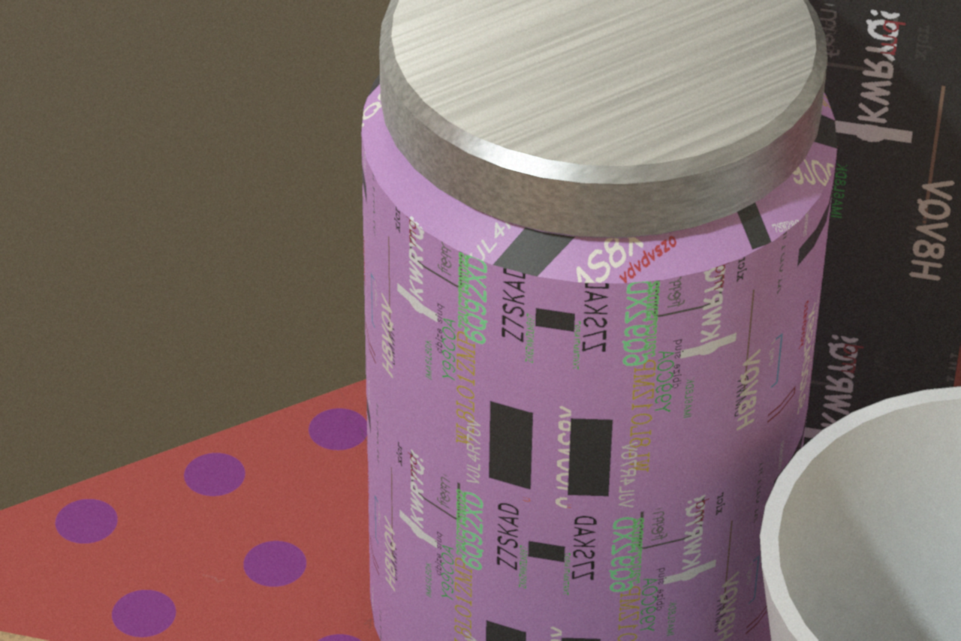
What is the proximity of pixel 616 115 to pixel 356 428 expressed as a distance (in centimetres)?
16.8

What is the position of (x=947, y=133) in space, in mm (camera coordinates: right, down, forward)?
(85, -34, 559)

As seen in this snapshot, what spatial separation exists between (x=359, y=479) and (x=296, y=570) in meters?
0.028

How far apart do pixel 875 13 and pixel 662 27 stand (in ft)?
0.177

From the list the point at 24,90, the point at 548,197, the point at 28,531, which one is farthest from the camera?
the point at 24,90

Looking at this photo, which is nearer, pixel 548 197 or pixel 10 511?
pixel 548 197

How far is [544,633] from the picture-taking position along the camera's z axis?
54.9cm

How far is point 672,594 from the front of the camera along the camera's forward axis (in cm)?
54.5

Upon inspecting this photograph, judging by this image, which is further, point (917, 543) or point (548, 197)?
point (917, 543)

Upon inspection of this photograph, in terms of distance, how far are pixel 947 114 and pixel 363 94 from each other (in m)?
0.501

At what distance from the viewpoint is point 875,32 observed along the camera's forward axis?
548 millimetres

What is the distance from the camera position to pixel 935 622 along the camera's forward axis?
56.6 cm

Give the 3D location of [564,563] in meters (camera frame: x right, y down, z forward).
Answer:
(0.015, 0.042, 0.536)

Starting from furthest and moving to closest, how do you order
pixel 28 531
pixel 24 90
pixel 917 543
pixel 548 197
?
pixel 24 90
pixel 28 531
pixel 917 543
pixel 548 197

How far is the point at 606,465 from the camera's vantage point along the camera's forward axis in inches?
20.46

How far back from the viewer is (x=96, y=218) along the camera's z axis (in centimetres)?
101.5

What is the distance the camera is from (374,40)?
1.028 m

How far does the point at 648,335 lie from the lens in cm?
50.0

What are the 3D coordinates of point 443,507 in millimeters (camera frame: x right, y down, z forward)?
(-7, 33, 540)

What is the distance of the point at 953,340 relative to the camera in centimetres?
59.2

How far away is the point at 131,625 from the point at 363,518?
2.11 inches

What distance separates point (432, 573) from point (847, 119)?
0.369 ft
